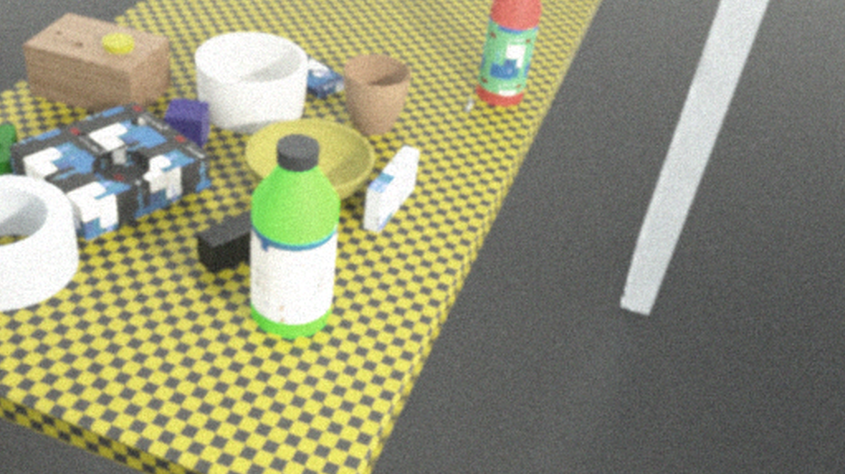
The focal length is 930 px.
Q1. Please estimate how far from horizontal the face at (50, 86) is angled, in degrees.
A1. 90

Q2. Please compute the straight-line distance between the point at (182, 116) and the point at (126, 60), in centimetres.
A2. 8.9

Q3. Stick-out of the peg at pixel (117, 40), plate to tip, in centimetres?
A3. 0.7

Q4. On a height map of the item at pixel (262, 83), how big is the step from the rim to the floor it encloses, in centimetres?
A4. 4.8

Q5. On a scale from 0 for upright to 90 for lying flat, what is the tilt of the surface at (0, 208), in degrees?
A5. 0

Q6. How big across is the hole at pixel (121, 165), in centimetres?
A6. 5.0

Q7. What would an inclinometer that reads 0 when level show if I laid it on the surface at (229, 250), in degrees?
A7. 89

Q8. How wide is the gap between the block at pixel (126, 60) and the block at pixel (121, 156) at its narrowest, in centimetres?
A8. 1.9

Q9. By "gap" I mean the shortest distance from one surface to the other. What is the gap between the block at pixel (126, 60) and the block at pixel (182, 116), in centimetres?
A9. 4.0

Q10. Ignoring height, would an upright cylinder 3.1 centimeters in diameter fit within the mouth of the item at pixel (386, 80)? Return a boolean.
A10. True

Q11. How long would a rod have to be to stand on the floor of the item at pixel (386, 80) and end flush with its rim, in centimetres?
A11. 6.2

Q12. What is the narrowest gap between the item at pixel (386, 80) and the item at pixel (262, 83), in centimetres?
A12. 3.9

